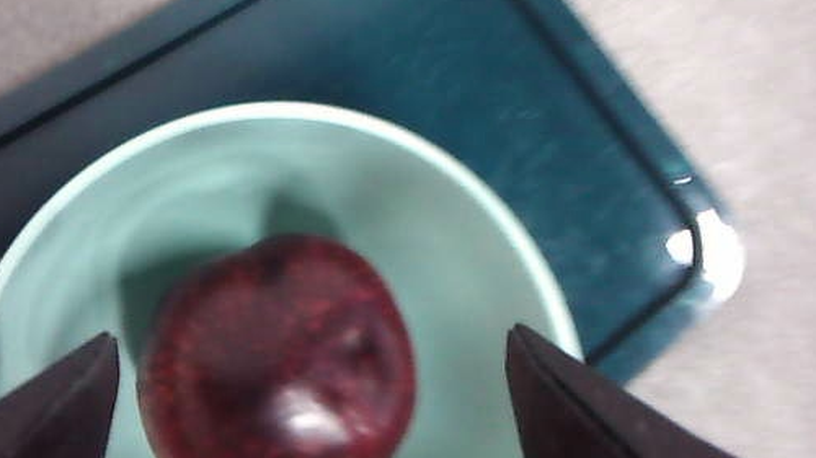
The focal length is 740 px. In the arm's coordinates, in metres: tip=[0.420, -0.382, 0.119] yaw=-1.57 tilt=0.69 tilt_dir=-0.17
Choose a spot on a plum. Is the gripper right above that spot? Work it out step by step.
Plum: pixel (276, 374)
Spot straight below the gripper: (302, 361)
Offset right in the image ≈ -0.005 m
Offset up in the image ≈ -0.003 m
Image right, in the arm's axes = (cos(yaw), sin(yaw)) = (cos(-1.57), sin(-1.57)) = (0.001, -1.000)
Image up, in the arm's axes = (-sin(yaw), cos(yaw)) = (1.000, 0.001)
Move = offset right × image right + offset up × image up = -0.005 × (0.001, -1.000) + (-0.003) × (1.000, 0.001) = (-0.003, 0.005) m
New position = tip + move = (0.420, -0.382) + (-0.003, 0.005) = (0.417, -0.377) m
Distance to move = √((-0.003)² + 0.005²) = 0.006 m
Lined up (within 0.02 m)? 0.006 < 0.02, so yes
